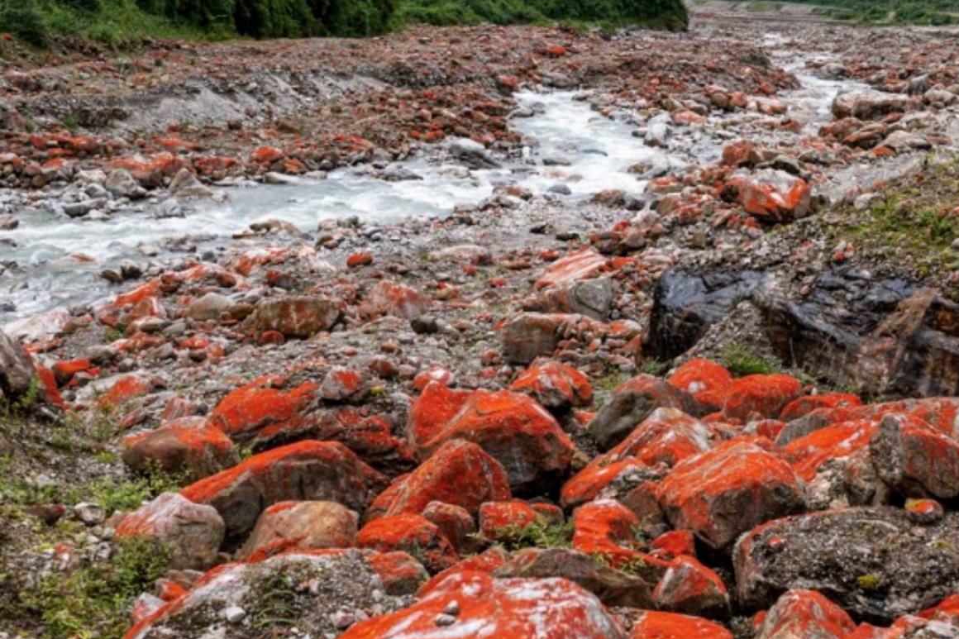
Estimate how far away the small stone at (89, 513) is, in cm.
551.2
